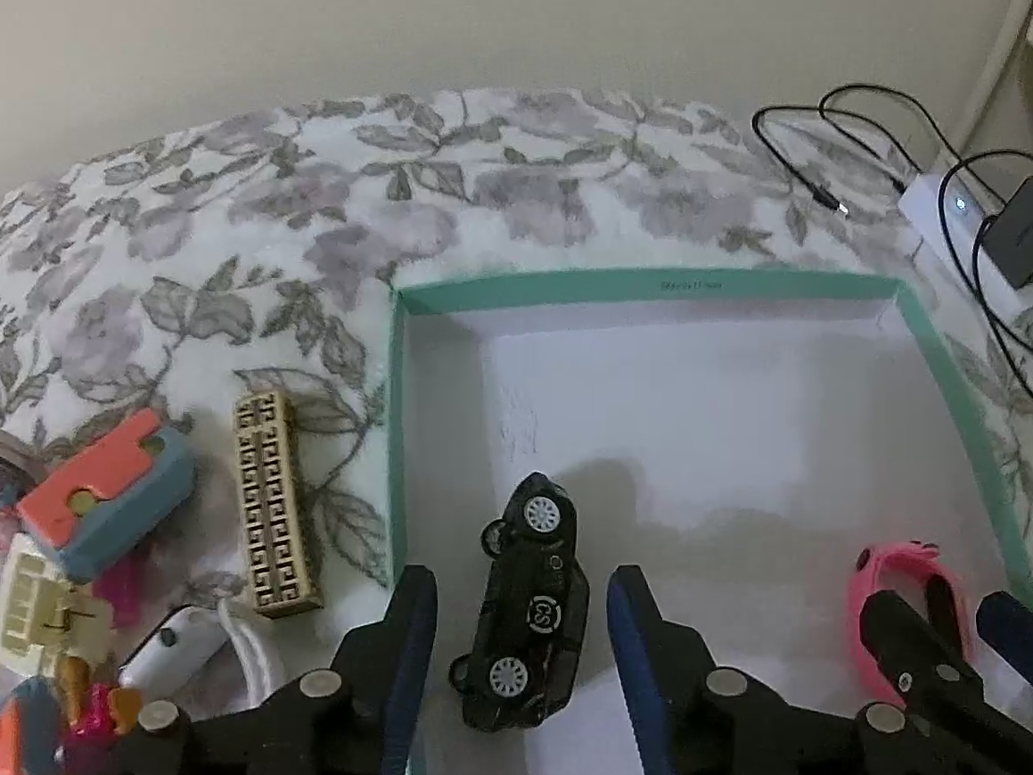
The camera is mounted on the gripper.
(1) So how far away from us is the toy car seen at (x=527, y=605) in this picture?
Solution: 13.8 cm
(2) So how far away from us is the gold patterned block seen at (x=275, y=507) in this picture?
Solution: 16.8 cm
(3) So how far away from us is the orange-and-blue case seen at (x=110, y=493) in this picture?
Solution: 14.8 cm
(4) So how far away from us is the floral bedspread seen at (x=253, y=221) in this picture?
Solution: 25.5 cm
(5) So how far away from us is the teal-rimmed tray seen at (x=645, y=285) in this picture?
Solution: 20.5 cm
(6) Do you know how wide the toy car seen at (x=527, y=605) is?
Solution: 2.9 cm
